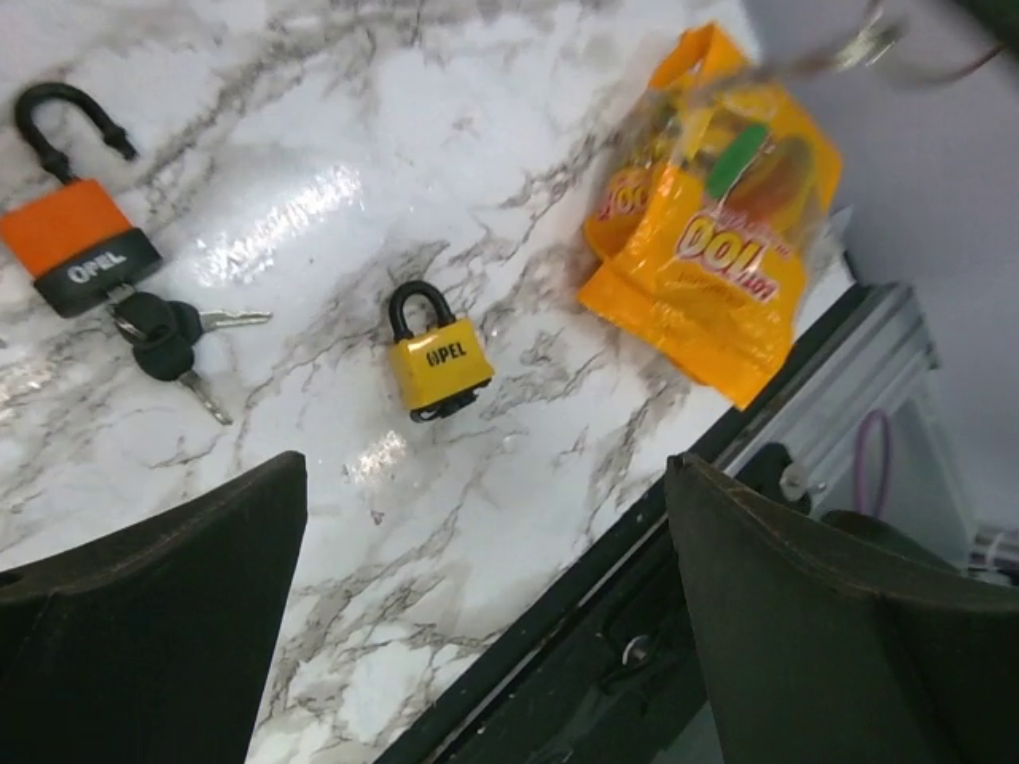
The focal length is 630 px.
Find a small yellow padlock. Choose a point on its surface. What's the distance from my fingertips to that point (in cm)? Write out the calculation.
Where the fingertips would meet: at (487, 468), depth: about 14.9 cm
Small yellow padlock: at (440, 366), depth: about 31.7 cm
Forward = object depth - fingertip depth = 31.7 - 14.9 = 16.8 cm
Right of the fingertips: about -3.1 cm
Down from the fingertips: about -3.0 cm
Distance = sqrt(forward^2 + right^2 + down^2) = sqrt(16.8^2 + (-3.1)^2 + (-3.0)^2) = 17.3 cm
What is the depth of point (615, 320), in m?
0.37
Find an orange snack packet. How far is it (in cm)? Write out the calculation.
Location: (702, 229)
Edge pixels: (660, 350), (771, 84)
Size in the image = sqrt((771 - 660)^2 + (350 - 84)^2) = 288 px
Real size: about 17.1 cm
Distance = focal length * real size / size in the image = 630 * 17.1 / 288 = 37.4 cm
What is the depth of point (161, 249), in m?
0.28
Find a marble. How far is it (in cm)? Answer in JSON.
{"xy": [341, 150], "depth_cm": 31.7}
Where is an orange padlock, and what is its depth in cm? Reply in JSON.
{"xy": [72, 239], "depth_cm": 24.7}
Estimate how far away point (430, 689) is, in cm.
35.1
